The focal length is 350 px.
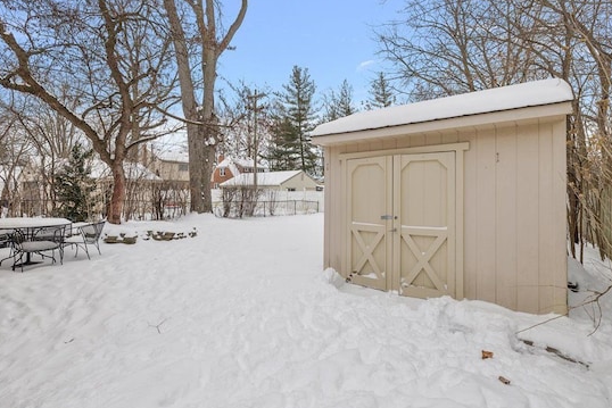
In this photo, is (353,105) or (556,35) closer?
(556,35)

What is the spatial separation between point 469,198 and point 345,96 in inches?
910

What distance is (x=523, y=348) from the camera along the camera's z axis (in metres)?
2.84

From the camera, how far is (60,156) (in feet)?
45.6

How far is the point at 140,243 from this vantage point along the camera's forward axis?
7294mm

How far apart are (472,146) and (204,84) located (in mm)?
10445

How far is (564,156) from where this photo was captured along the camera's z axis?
3.24 m

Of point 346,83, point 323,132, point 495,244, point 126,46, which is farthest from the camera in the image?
point 346,83

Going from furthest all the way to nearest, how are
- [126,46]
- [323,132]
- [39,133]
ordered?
1. [39,133]
2. [126,46]
3. [323,132]

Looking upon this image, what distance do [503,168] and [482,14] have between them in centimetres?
453

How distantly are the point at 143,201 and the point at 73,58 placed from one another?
4950mm

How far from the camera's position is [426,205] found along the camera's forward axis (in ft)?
13.4

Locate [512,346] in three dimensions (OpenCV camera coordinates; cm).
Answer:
(174, 119, 288)

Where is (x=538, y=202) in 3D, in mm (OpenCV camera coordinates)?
(2328, -13, 3373)

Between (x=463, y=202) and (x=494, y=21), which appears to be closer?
(x=463, y=202)

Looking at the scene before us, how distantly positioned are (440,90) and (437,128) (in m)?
6.09

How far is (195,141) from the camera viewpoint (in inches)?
461

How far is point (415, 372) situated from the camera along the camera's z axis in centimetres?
254

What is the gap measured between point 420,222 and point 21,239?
19.3 feet

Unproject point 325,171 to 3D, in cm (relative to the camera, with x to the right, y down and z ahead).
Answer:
(31, -50, 522)

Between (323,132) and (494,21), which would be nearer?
(323,132)

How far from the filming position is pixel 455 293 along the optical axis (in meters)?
3.87

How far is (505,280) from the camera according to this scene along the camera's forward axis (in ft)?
11.8
